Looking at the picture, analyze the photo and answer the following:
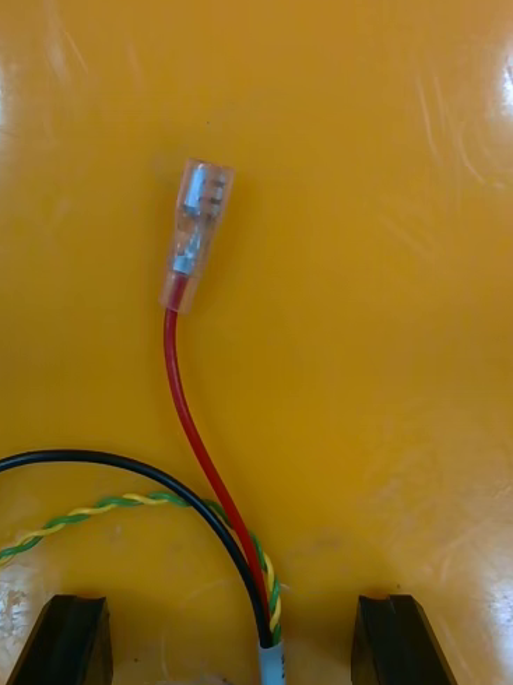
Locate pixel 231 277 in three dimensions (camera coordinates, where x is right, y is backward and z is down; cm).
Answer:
(-0.4, -9.0, -1.1)

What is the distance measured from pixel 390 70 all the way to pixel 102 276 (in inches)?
2.17

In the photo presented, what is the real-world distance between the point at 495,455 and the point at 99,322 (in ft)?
0.235

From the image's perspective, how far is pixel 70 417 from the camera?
93mm

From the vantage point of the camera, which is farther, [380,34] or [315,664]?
[315,664]

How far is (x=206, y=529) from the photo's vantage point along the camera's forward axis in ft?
0.322

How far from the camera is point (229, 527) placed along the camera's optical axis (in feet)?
0.324

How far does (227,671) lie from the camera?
0.341ft

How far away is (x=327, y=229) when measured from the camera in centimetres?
8.9

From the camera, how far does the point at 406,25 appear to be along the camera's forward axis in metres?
0.084

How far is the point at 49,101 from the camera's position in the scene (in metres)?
0.084

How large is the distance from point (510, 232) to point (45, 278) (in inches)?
2.98

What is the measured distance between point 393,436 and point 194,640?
5.3 cm

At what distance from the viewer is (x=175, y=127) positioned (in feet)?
0.279

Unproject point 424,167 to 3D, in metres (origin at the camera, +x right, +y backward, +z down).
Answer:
(0.026, -0.088, -0.028)

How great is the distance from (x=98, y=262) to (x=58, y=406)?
2.6 cm

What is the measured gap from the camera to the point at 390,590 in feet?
0.334

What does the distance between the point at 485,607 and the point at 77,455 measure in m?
0.080

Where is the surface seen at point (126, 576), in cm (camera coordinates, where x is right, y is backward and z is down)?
(-2.4, -9.9, 4.3)
